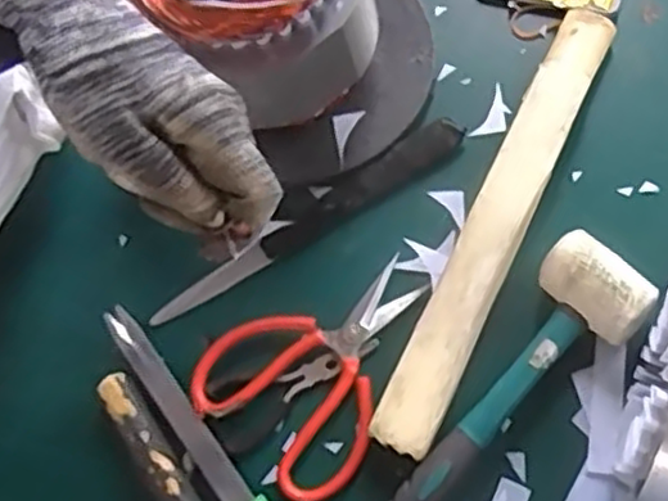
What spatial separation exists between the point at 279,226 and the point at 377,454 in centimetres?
16.5

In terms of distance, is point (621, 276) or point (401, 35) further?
point (401, 35)

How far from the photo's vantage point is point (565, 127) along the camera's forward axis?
535 millimetres

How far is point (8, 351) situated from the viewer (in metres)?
0.587

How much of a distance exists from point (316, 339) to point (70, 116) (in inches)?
9.70

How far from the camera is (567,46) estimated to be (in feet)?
1.811

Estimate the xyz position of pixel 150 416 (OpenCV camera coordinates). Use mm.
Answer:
(-107, 101, 552)

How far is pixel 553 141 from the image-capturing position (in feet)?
1.753

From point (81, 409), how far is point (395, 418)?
0.651 ft

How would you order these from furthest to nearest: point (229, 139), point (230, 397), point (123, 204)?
point (123, 204)
point (230, 397)
point (229, 139)

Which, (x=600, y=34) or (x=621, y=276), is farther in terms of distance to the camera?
(x=600, y=34)

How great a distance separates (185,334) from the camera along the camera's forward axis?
570mm

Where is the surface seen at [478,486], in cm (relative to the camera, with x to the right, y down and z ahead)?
(9.3, 14.7, 51.6)

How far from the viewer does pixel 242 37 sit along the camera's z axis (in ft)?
1.587

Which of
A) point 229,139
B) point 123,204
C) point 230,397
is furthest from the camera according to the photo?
point 123,204

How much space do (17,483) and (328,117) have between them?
0.989 feet

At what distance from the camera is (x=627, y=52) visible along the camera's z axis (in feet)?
1.908

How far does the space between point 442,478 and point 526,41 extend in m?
0.319

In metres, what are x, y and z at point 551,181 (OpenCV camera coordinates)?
(0.156, -0.049, 0.558)

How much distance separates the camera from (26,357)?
1.908 ft

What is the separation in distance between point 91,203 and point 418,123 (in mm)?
231

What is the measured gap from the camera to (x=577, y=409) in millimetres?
515

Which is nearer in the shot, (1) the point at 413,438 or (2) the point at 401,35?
(1) the point at 413,438
